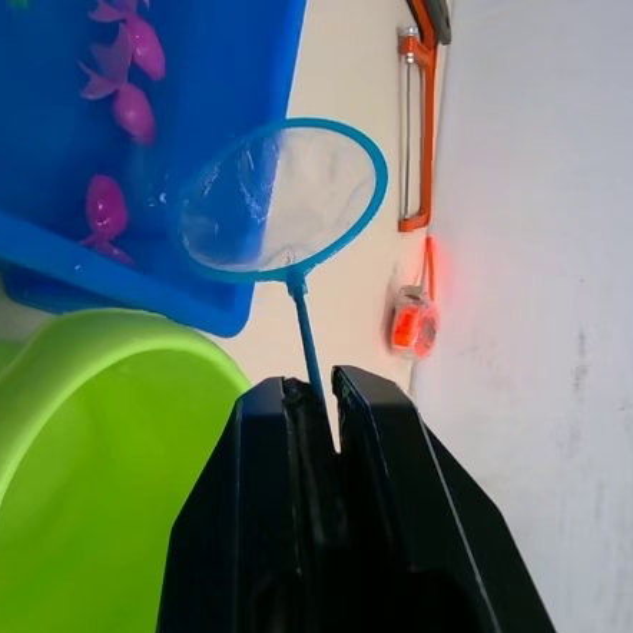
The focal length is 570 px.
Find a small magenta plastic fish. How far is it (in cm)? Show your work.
Location: (106, 211)
Edge pixels: (88, 219), (128, 219)
Apparent span = 128 − 88 = 40 px
Physical span ≈ 1.7 cm
Depth = focal length × physical span / apparent span = 570 × 1.7 / 40 = 24.2 cm
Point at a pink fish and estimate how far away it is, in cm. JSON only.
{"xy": [132, 113], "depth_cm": 23.8}
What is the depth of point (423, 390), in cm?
64.2
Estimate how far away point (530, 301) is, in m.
0.594
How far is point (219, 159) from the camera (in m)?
0.206
